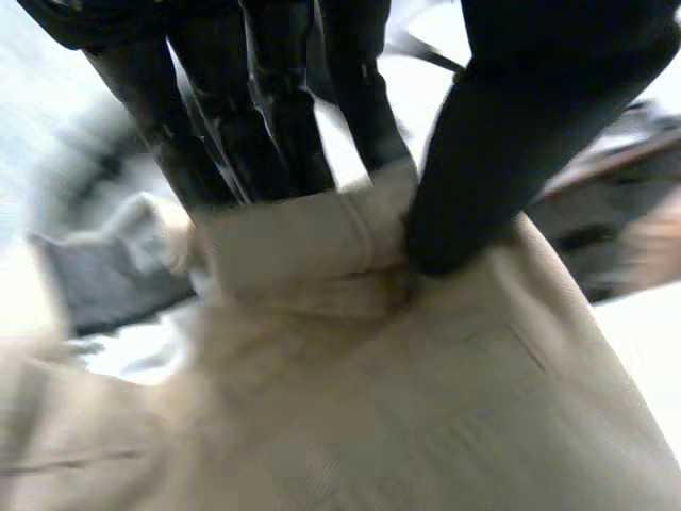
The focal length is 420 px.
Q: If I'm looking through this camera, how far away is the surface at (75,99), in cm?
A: 89.4 cm
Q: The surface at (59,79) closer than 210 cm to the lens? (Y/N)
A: Y
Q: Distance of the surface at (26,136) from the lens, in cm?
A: 76.6 cm
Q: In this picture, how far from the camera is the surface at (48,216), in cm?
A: 74.5 cm
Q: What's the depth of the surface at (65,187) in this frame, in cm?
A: 79.6 cm
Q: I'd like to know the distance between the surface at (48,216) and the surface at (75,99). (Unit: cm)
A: 31.1 cm
